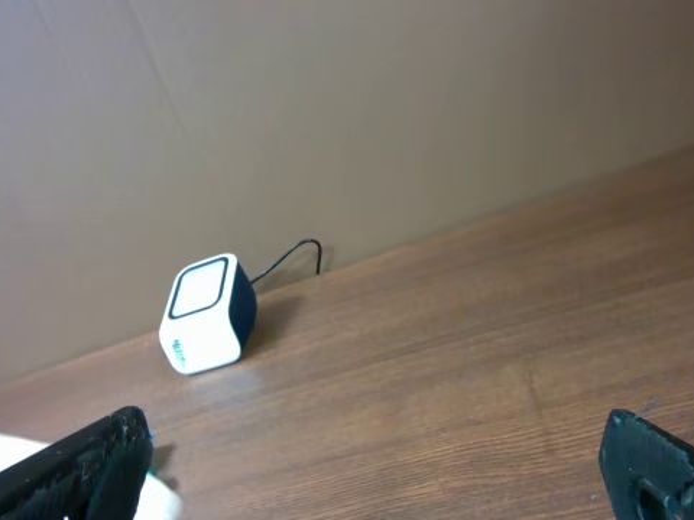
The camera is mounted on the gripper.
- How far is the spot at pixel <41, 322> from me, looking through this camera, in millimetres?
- 730 millimetres
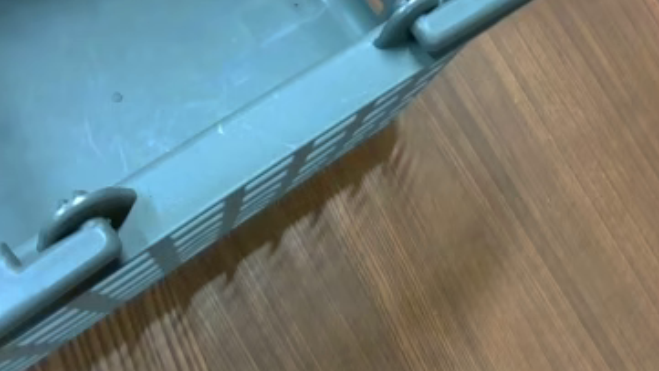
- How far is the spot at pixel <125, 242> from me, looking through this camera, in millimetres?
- 140 millimetres
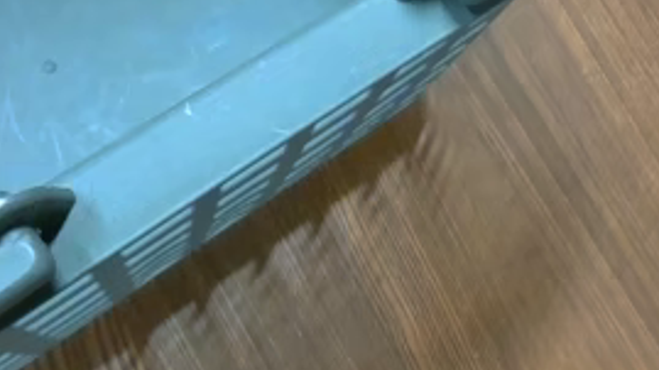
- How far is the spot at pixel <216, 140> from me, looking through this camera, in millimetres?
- 152 millimetres
